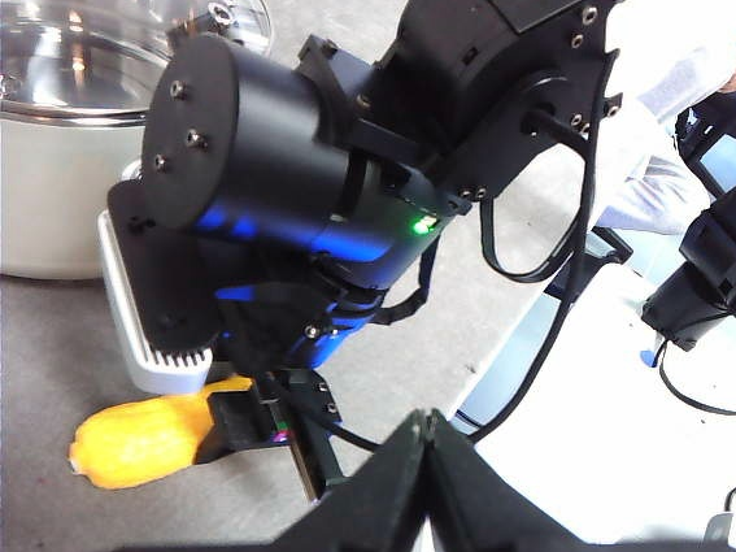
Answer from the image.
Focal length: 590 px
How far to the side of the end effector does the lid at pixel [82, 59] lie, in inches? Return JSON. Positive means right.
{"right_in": -9.6}
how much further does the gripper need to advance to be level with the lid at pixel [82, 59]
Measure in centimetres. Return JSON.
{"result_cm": 35.0}
